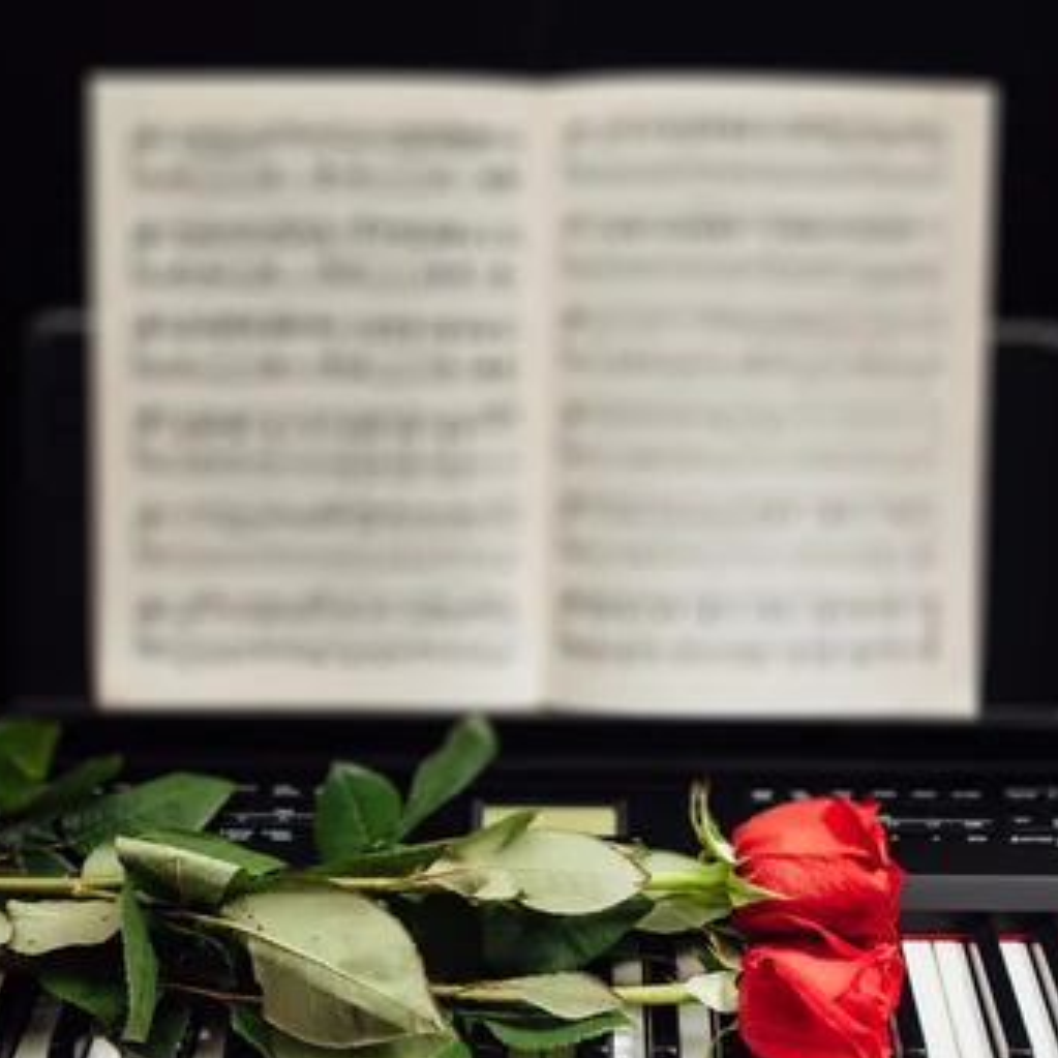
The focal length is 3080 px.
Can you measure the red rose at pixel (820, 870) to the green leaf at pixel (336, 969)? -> Roughly 18.7 cm
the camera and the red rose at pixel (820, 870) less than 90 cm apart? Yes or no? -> No
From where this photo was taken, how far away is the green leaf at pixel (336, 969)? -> Roughly 112.2 cm
